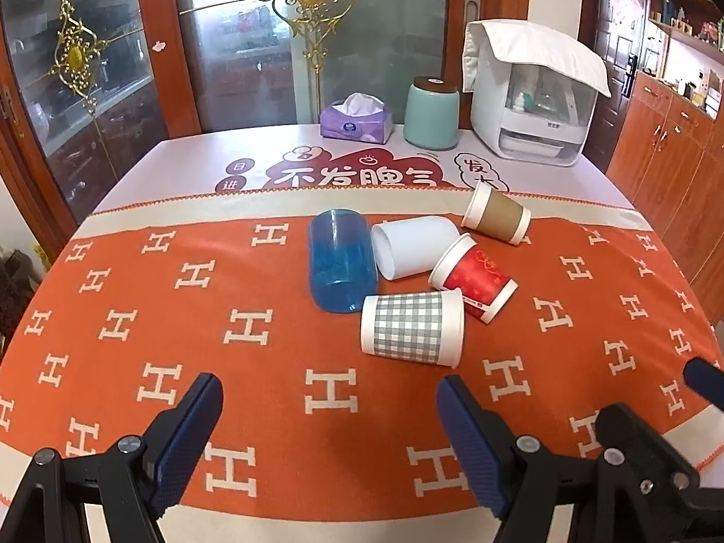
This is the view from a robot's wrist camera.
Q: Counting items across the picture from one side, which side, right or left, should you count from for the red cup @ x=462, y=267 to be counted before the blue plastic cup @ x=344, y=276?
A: right
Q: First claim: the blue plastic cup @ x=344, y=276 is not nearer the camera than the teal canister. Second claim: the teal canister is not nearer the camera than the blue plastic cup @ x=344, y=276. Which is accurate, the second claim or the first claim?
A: the second claim
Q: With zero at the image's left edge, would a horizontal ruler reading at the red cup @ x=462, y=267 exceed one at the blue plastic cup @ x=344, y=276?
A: yes
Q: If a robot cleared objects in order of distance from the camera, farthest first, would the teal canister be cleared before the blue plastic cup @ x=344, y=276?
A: yes
